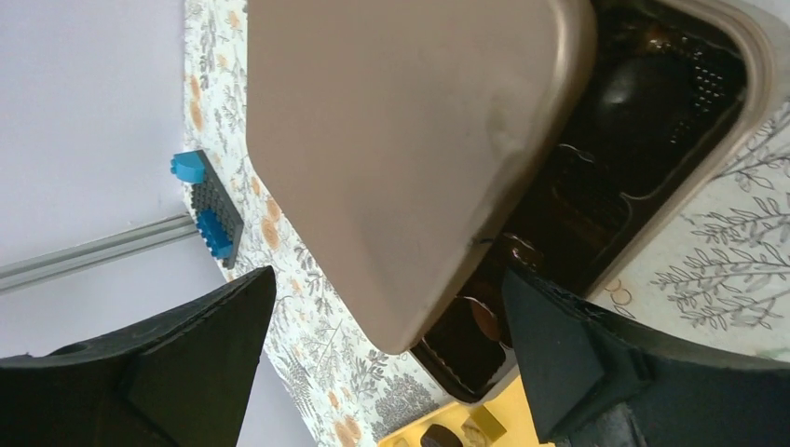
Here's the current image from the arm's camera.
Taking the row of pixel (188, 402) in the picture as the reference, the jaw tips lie above it.
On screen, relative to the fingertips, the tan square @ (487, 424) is lower.
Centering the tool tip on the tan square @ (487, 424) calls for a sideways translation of 6.2 cm to the right.
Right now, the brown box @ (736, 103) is 10.9 cm from the gripper tips.
